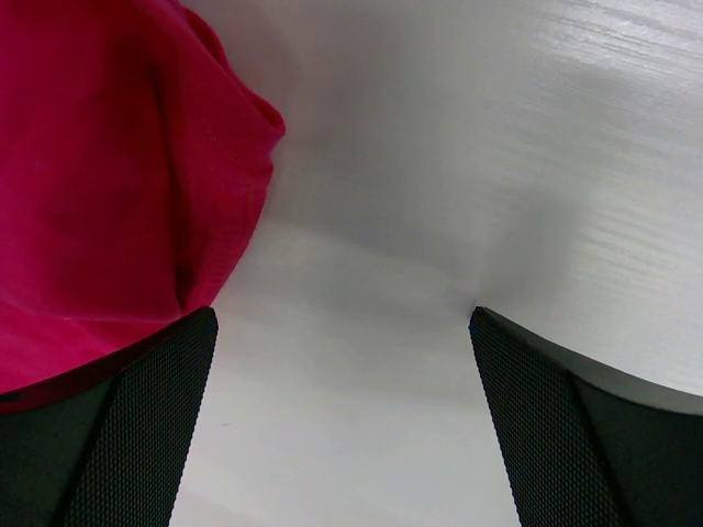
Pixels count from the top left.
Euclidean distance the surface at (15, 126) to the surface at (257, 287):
3.5in
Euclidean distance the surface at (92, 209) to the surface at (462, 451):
7.0in
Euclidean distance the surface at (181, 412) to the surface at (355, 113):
3.8in
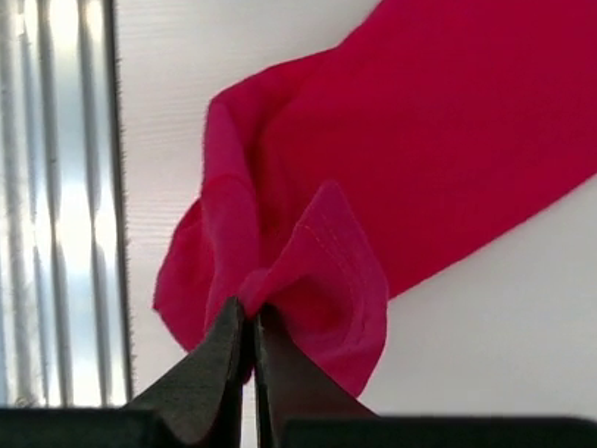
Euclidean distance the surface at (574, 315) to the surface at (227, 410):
15.9in
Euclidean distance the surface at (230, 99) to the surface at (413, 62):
5.1in
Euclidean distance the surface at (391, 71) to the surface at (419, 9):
1.9in
